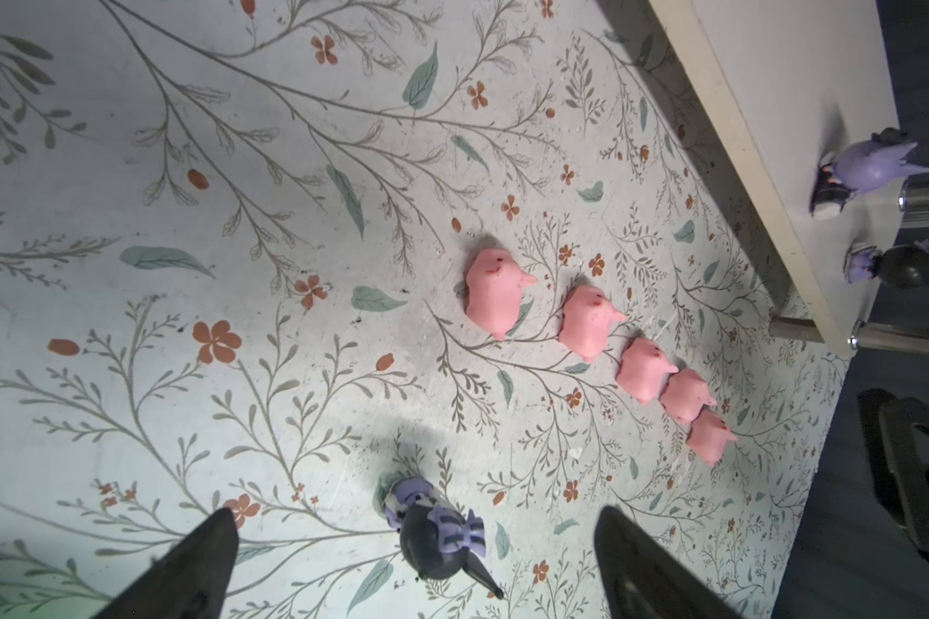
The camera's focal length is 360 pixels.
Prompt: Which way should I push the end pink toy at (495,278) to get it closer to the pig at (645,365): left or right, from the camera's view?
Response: right

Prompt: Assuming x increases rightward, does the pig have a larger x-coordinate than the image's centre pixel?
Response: yes

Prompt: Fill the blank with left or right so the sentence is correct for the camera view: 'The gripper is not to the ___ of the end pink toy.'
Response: right

